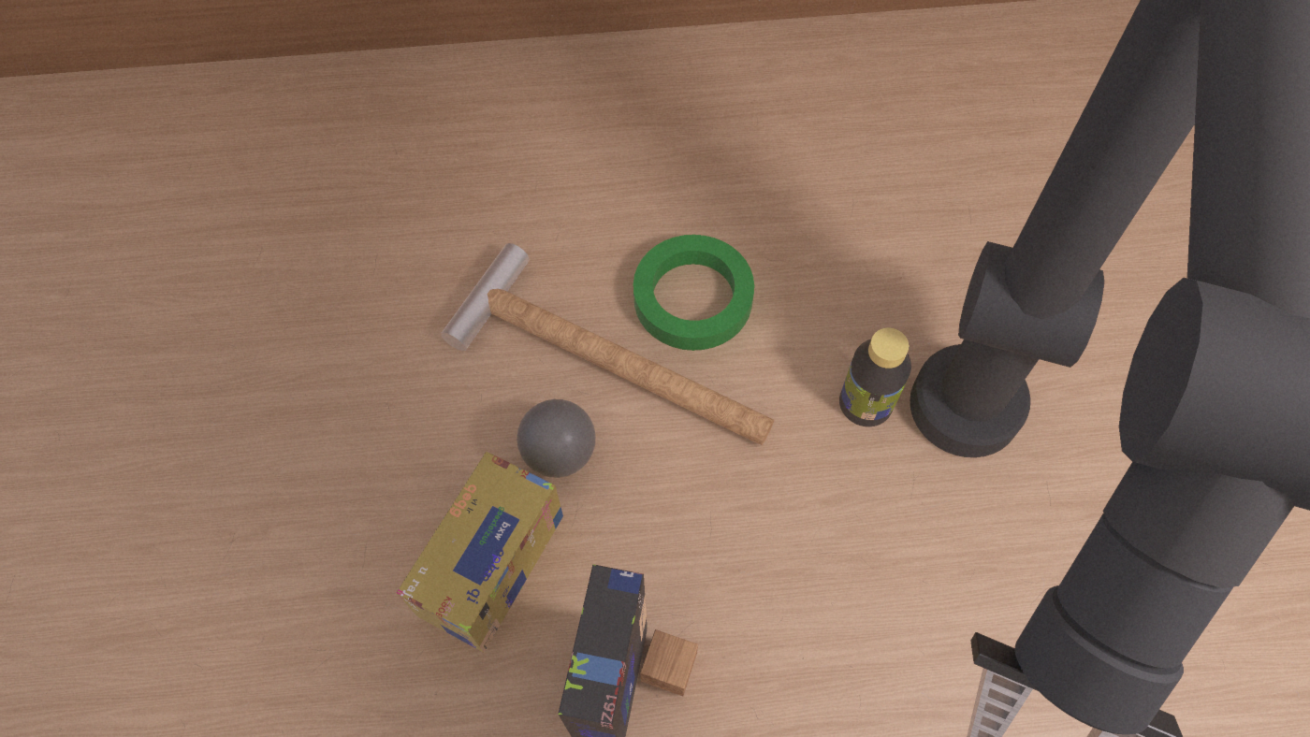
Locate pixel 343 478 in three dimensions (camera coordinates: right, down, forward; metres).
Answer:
(-0.270, 0.096, 0.894)

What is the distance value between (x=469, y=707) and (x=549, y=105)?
2.003 feet

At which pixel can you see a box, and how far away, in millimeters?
(483,551), 785 millimeters

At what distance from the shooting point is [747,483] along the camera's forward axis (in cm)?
88.9

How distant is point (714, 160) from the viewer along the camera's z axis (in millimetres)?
1048

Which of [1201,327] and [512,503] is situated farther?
[512,503]

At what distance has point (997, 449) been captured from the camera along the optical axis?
888mm

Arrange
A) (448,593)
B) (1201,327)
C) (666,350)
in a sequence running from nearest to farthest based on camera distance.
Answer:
(1201,327), (448,593), (666,350)

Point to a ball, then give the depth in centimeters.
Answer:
[556, 438], 84.0 centimeters

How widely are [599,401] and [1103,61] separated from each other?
66.7cm

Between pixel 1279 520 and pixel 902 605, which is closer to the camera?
pixel 1279 520

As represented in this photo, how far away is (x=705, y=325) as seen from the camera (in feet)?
3.06

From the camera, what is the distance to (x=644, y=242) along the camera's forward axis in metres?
1.00

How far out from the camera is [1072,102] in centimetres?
107.9

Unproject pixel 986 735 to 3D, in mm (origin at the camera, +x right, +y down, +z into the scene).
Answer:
(152, 169, 472)

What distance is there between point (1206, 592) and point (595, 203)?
2.385ft

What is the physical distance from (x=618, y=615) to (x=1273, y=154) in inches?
17.86

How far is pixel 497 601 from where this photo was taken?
79.7cm

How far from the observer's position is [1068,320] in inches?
28.26
